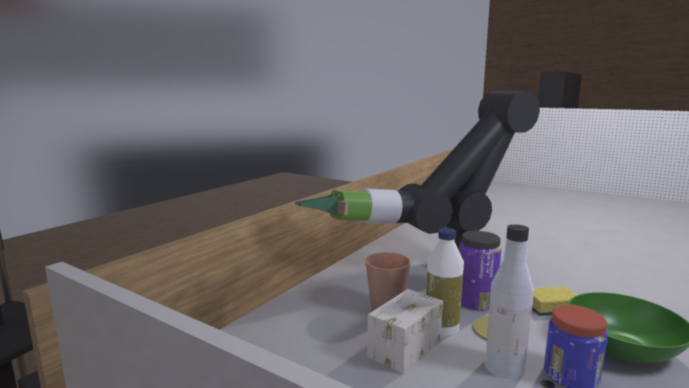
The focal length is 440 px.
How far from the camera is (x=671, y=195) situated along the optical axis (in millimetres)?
1698

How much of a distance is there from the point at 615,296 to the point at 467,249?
27.8 centimetres

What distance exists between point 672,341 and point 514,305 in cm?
31.4

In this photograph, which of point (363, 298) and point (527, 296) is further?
point (363, 298)

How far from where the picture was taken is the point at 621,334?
778 mm

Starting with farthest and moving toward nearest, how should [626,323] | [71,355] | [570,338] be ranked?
[626,323] > [570,338] > [71,355]

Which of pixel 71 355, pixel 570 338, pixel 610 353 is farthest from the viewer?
pixel 610 353

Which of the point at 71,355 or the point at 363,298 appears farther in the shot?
the point at 363,298

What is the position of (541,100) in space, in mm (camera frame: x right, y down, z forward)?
(1184, -561, 2643)

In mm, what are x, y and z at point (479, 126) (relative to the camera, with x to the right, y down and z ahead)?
(305, -152, 994)

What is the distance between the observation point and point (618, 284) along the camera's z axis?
38.72 inches

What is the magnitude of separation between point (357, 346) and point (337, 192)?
0.999 ft

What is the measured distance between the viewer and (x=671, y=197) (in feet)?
5.58

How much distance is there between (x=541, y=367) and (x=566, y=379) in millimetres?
55

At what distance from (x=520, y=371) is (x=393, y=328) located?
202mm

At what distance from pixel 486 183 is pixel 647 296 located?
0.40m

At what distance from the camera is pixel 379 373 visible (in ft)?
2.23

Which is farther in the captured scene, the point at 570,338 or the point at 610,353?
the point at 610,353

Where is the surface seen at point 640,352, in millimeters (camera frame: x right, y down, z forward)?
(443, 238, 659)

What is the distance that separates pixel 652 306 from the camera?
77.7cm

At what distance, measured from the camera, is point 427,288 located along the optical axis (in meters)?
0.79

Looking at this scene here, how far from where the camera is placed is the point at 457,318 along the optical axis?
78.5 centimetres

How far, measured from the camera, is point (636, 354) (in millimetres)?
664
